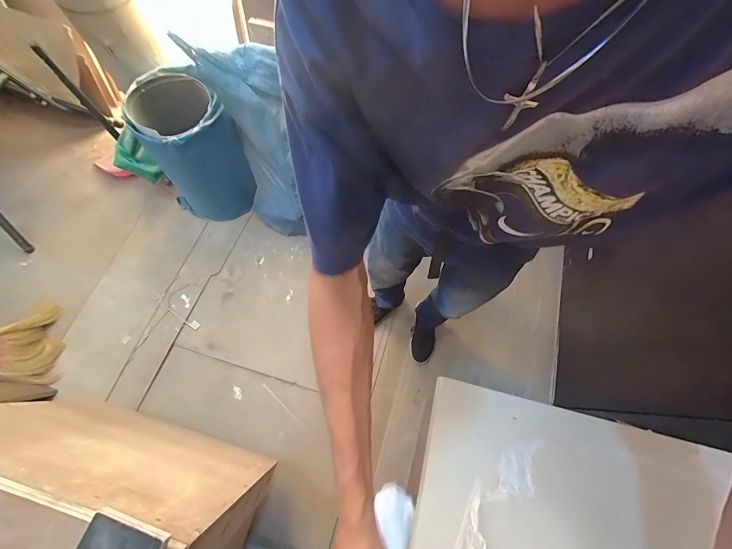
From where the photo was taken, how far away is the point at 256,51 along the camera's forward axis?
3.309ft

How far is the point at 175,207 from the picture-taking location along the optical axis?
57.87 inches

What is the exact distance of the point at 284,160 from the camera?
1149 mm

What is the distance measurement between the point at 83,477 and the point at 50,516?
11.4cm

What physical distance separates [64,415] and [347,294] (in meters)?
1.022

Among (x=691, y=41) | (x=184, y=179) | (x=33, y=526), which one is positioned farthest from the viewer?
(x=184, y=179)

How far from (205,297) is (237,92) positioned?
82.4 cm

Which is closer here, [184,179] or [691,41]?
[691,41]

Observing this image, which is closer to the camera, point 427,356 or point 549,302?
point 427,356

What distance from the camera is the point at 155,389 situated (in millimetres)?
1229

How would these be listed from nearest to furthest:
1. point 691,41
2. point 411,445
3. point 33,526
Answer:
1. point 691,41
2. point 33,526
3. point 411,445

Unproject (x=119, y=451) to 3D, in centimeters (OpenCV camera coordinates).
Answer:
(-58.7, 42.3, 75.0)

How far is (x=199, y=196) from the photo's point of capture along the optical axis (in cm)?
124.4

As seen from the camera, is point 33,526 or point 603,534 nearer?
point 603,534

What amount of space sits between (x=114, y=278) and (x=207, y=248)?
1.188 ft

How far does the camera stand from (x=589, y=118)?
195mm

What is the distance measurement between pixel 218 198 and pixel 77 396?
89.4cm

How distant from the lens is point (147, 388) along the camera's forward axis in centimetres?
122.8

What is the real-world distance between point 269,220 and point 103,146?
94.1cm

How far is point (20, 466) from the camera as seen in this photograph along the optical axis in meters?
0.546

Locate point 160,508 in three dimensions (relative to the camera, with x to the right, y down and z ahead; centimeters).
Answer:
(-36.5, 41.5, 55.8)

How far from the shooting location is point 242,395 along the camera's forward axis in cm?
126.4

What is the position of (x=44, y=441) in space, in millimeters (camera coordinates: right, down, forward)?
(-711, 369, 696)
